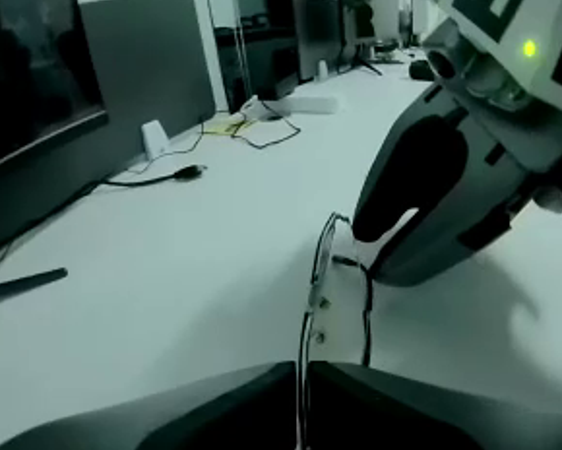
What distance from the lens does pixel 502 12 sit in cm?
7.7

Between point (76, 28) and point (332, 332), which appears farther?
point (76, 28)

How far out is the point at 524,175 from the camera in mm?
95

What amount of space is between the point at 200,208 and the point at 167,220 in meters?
0.038

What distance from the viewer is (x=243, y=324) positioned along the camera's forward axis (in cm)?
19.4

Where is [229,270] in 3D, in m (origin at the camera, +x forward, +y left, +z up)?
(0.238, 0.043, -0.038)

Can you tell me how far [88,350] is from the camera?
0.189 metres

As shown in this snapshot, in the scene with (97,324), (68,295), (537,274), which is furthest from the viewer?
(68,295)

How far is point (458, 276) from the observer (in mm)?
192

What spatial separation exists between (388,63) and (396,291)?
122.0 cm

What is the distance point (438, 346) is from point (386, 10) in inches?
50.49

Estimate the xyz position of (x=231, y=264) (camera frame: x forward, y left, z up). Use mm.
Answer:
(242, 42, -33)

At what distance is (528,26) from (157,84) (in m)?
0.511

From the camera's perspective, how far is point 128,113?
424 mm

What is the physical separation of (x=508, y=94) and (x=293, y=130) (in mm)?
415

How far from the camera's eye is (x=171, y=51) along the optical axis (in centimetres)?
45.1

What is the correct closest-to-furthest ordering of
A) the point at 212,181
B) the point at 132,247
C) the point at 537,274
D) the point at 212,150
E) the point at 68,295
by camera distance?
the point at 537,274
the point at 68,295
the point at 132,247
the point at 212,181
the point at 212,150

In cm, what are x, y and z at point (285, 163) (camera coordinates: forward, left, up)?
(38.5, -0.6, 8.2)

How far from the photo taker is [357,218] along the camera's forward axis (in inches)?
7.80

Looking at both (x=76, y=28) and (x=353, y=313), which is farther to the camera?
(x=76, y=28)

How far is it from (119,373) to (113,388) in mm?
11

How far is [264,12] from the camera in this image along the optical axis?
1.272m

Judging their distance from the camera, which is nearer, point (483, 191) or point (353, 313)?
point (483, 191)
